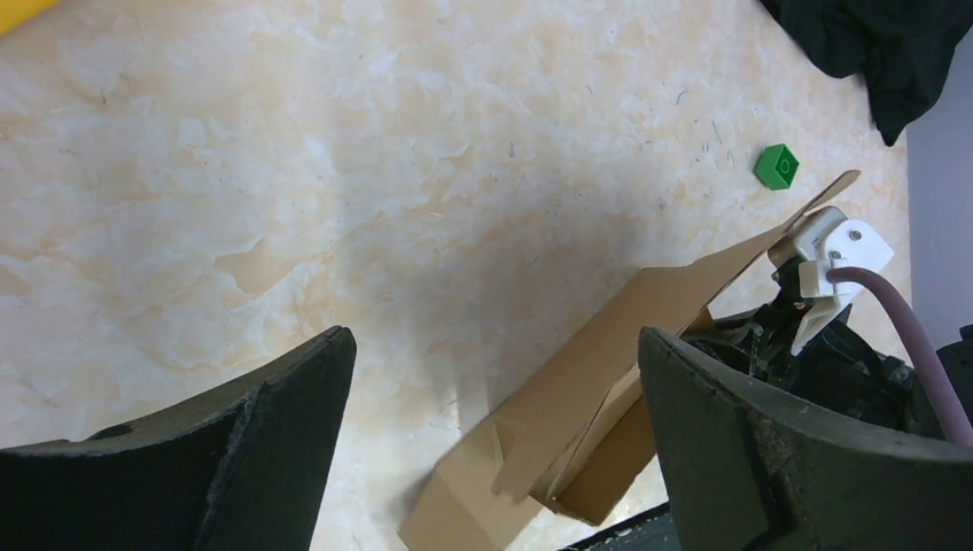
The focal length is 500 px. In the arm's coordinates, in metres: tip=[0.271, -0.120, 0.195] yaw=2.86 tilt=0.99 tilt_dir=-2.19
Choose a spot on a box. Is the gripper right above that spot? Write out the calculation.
Box: pixel (545, 433)
Where the gripper would land: (365, 317)
Gap right in the image ≈ 0.094 m
Gap up in the image ≈ -0.069 m
Image right, in the arm's axes = (cos(yaw), sin(yaw)) = (cos(2.86), sin(2.86)) = (-0.961, 0.278)
Image up, in the arm's axes = (-sin(yaw), cos(yaw)) = (-0.278, -0.961)
Move = gap right × image right + gap up × image up = 0.094 × (-0.961, 0.278) + (-0.069) × (-0.278, -0.961) = (-0.071, 0.092) m
New position = tip + move = (0.271, -0.120) + (-0.071, 0.092) = (0.200, -0.028) m
Length of the move = √((-0.071)² + 0.092²) = 0.116 m
Lined up (within 0.02 m)? 0.116 ≥ 0.02, so no
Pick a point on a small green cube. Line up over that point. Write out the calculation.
Small green cube: pixel (775, 171)
Where the gripper would land: (365, 317)
Gap right in the image ≈ 0.382 m
Gap up in the image ≈ 0.132 m
Image right, in the arm's axes = (cos(yaw), sin(yaw)) = (cos(2.86), sin(2.86)) = (-0.961, 0.278)
Image up, in the arm's axes = (-sin(yaw), cos(yaw)) = (-0.278, -0.961)
Move = gap right × image right + gap up × image up = 0.382 × (-0.961, 0.278) + 0.132 × (-0.278, -0.961) = (-0.404, -0.021) m
New position = tip + move = (0.271, -0.120) + (-0.404, -0.021) = (-0.133, -0.141) m
Length of the move = √((-0.404)² + (-0.021)²) = 0.405 m
Already lined up (within 0.02 m)? 0.405 ≥ 0.02, so no
